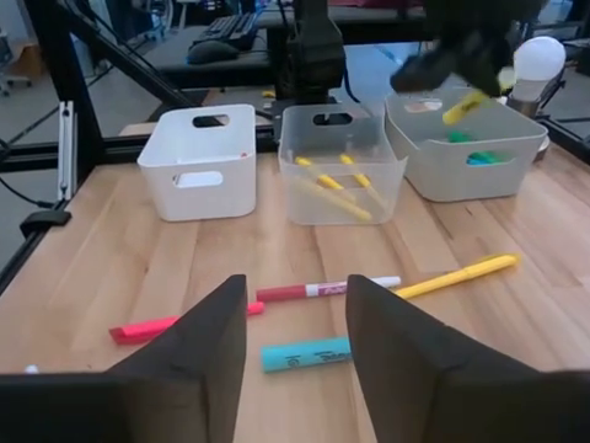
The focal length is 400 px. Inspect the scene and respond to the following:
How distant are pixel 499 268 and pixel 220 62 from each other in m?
0.742

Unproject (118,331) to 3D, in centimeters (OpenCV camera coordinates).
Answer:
(-15.0, 9.3, 32.6)

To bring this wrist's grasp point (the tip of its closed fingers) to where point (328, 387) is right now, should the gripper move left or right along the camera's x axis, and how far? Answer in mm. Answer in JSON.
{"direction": "right", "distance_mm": 23}

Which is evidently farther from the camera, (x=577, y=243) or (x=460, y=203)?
(x=460, y=203)

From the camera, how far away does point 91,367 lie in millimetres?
312

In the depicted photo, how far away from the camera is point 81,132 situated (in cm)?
58.6

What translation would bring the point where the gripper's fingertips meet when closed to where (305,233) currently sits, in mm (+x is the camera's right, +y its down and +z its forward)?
(9, -6, 347)

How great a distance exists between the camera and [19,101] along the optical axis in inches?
149.34

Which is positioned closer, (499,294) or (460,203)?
(499,294)

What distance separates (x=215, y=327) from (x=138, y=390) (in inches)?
1.52

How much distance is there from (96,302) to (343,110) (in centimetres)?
41.9

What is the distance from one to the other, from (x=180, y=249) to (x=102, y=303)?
101 mm

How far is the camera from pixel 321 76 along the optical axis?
23.53 inches

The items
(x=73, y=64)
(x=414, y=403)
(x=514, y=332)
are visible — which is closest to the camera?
(x=414, y=403)

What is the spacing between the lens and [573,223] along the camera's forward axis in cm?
46.0

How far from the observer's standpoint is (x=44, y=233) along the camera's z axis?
1.547 ft

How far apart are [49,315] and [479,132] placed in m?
0.576

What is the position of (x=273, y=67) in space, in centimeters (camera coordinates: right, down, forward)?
(-5.0, -34.2, 88.7)

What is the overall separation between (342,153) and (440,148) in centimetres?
18.4

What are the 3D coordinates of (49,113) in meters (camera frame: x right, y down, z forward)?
(-2.191, -0.962, 3.385)

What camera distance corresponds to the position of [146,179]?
44.3 centimetres

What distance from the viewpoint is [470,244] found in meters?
0.435

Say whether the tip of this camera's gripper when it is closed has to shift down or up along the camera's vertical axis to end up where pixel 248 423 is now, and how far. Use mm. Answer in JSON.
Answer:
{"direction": "down", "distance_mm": 121}

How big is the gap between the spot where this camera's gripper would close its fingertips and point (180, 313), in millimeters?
280

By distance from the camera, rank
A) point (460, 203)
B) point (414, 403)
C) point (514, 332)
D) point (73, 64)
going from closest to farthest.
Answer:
1. point (414, 403)
2. point (514, 332)
3. point (460, 203)
4. point (73, 64)

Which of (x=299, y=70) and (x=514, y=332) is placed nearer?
(x=514, y=332)

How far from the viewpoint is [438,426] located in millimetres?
65
